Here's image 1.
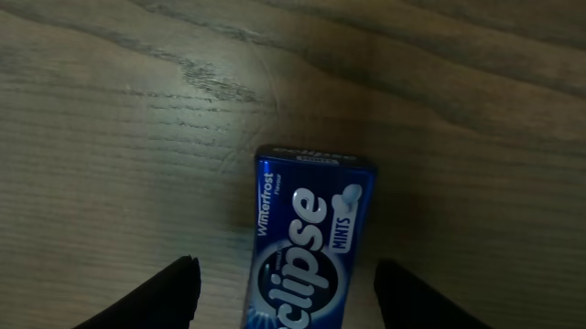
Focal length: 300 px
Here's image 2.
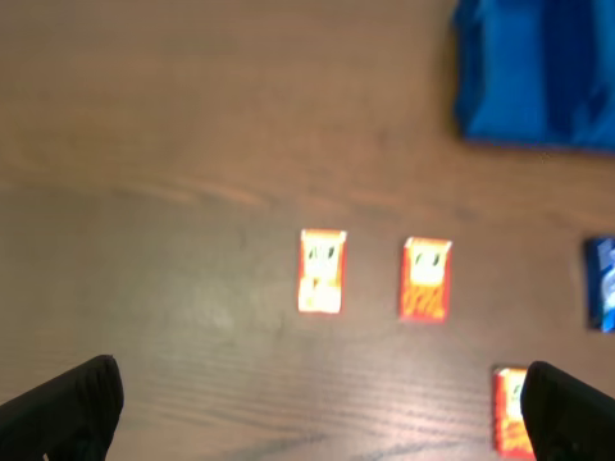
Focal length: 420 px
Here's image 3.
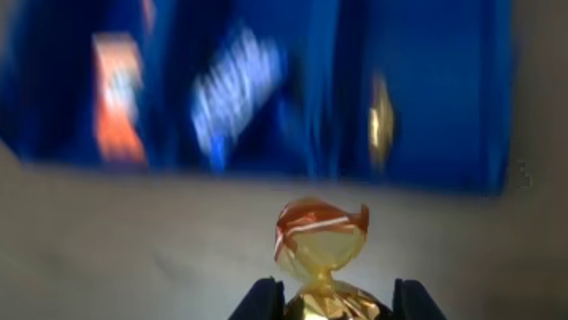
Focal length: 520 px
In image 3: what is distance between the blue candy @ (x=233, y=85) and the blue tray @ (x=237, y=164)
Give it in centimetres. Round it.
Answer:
The distance from the blue candy @ (x=233, y=85) to the blue tray @ (x=237, y=164) is 5 cm.
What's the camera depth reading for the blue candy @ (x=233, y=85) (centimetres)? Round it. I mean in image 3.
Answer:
Seen from the camera, the blue candy @ (x=233, y=85) lies at a depth of 30 cm.
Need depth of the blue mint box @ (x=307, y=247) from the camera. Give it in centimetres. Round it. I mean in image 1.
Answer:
In camera coordinates, the blue mint box @ (x=307, y=247) has a depth of 10 cm.
